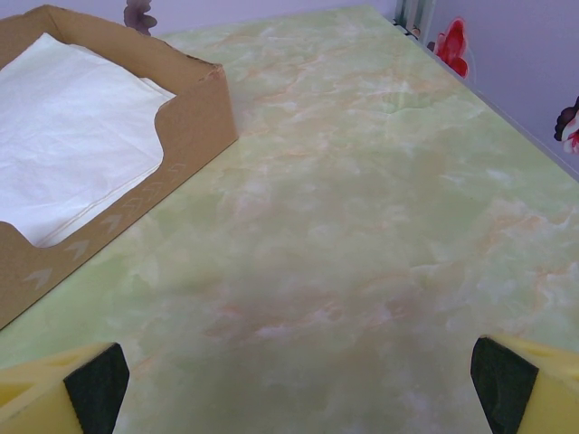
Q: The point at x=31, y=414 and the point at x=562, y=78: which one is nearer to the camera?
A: The point at x=31, y=414 is in front.
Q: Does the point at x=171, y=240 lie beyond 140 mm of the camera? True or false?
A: True.
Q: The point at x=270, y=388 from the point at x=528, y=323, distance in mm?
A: Around 123 mm, point to point.
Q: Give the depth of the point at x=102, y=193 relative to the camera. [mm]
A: The point at x=102, y=193 sits about 197 mm away.
